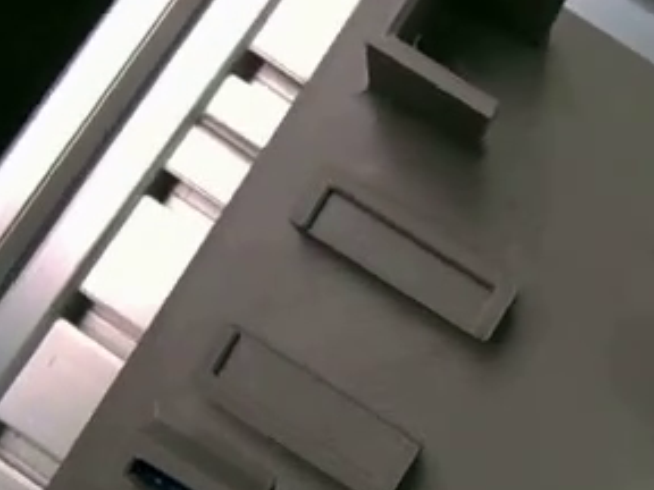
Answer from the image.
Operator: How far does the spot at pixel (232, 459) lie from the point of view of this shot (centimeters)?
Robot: 23.1 cm
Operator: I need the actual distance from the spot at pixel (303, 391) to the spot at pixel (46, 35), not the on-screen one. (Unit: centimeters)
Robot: 95.7 cm
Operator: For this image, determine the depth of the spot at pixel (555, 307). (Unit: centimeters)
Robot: 23.0 cm
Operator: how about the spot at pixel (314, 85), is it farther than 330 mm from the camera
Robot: no
